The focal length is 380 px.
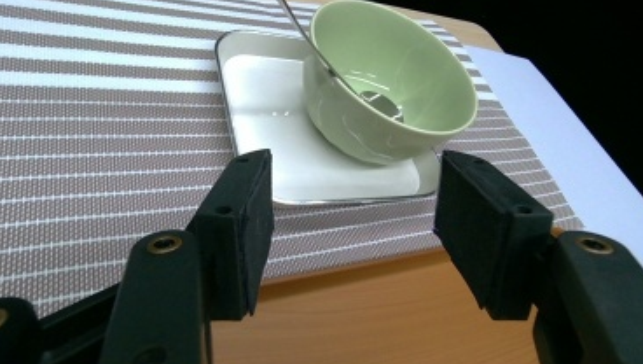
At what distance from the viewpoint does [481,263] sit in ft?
0.28

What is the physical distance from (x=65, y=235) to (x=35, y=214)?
0.65 inches

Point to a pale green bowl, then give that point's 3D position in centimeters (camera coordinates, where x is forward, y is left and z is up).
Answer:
(397, 76), at (29.7, -6.0, 8.3)

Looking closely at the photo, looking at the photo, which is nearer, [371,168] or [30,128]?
[30,128]

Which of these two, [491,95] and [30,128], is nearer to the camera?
[30,128]

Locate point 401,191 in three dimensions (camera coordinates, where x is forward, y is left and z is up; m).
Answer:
(0.269, -0.057, -0.007)

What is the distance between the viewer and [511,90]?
42.5 cm

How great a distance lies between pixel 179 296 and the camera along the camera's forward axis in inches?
2.38

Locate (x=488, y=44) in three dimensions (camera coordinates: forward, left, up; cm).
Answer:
(53.1, -23.8, 19.5)

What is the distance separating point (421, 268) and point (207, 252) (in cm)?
18.4

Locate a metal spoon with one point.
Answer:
[297, 23]

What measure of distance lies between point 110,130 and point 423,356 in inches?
8.35

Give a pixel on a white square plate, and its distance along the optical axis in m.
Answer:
(266,119), 0.261 m

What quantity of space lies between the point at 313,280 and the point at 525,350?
5.60 inches

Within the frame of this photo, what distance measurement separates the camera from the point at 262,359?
17.4 cm

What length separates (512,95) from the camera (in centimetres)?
41.9

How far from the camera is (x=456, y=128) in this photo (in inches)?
8.73

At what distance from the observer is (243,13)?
0.33 metres

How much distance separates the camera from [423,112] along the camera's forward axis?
288mm

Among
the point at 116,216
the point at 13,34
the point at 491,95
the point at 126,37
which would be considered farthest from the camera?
the point at 491,95
